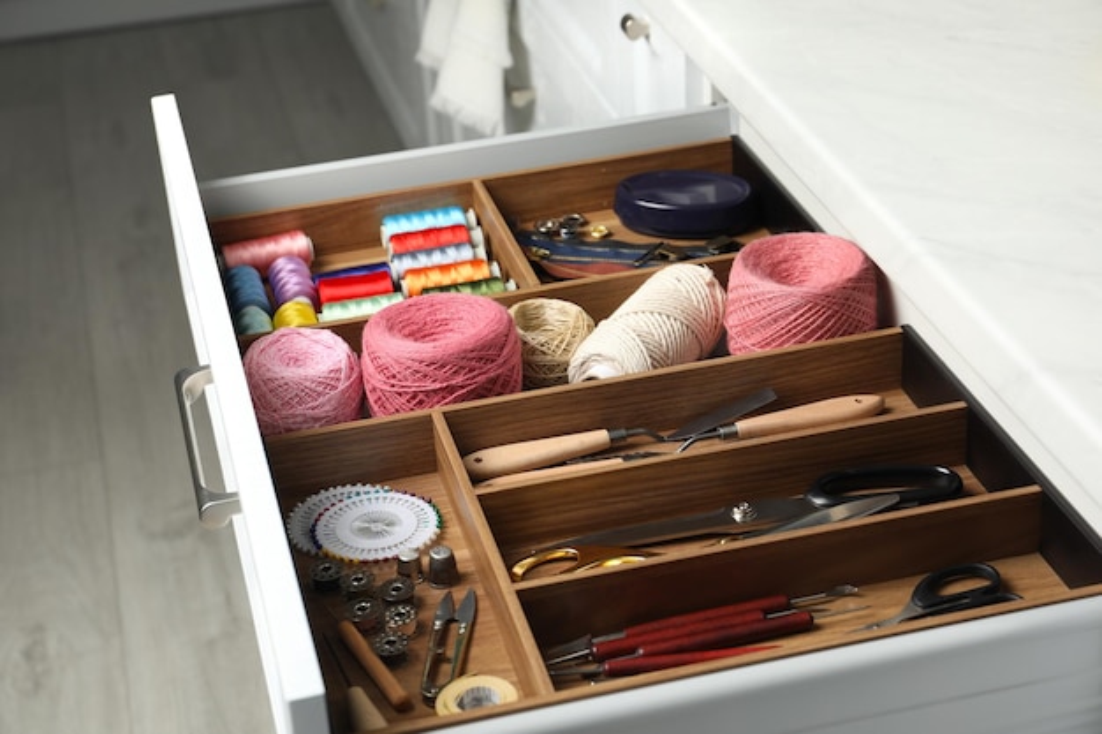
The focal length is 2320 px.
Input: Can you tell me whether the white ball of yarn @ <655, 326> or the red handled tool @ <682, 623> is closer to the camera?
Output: The red handled tool
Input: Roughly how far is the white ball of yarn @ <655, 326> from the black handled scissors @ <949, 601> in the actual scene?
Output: 0.27 meters
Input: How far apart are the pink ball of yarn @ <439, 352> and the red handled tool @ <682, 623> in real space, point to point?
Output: 0.23 meters
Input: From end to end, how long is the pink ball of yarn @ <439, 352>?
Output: 0.09 meters
